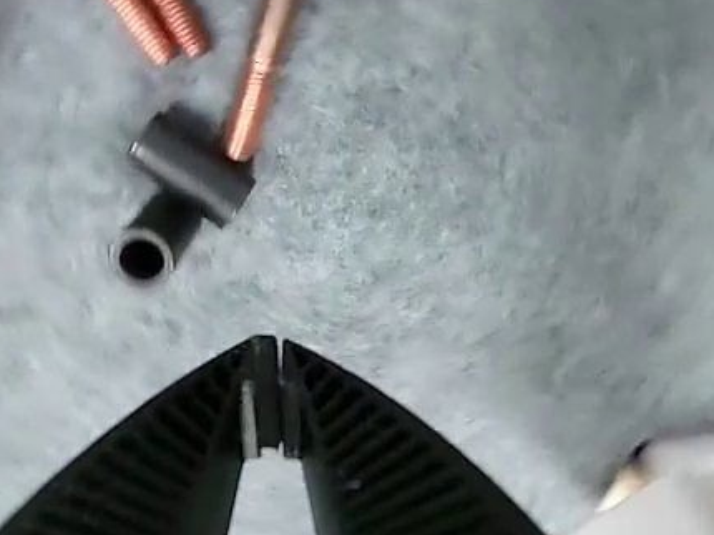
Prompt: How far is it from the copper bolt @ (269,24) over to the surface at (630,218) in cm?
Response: 11.5

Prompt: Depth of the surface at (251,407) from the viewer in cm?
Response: 12.0

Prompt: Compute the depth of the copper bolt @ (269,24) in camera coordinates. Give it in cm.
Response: 19.6

